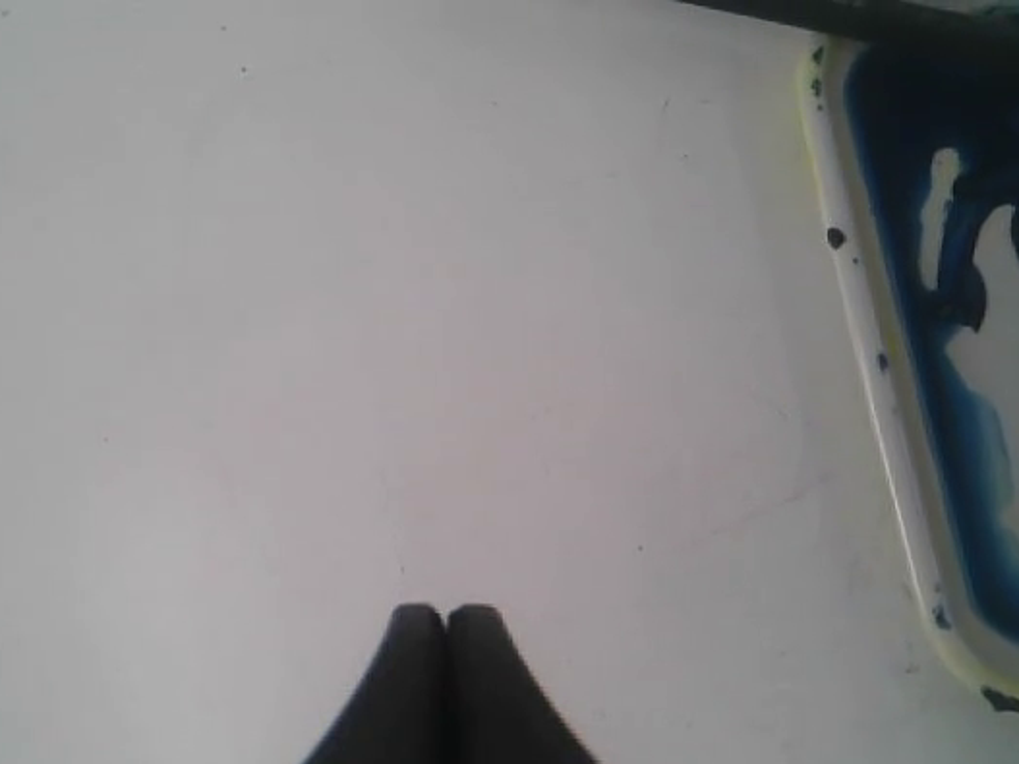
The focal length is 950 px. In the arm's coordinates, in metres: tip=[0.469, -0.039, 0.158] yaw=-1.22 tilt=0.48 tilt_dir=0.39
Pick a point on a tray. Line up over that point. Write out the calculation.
Tray: pixel (900, 486)
Where the gripper would land: (450, 598)
Offset right in the picture ≈ 0.116 m
Offset up in the picture ≈ 0.030 m
Picture right, in the arm's axes = (cos(yaw), sin(yaw)) = (cos(-1.22), sin(-1.22)) = (0.344, -0.939)
Picture up, in the arm's axes = (-sin(yaw), cos(yaw)) = (0.939, 0.344)
Move = offset right × picture right + offset up × picture up = 0.116 × (0.344, -0.939) + 0.030 × (0.939, 0.344) = (0.068, -0.099) m
Goal = tip + move = (0.469, -0.039) + (0.068, -0.099) = (0.537, -0.138) m
Distance to move = √(0.068² + (-0.099)²) = 0.120 m
Lined up already (within 0.02 m)? 0.120 ≥ 0.02, so no
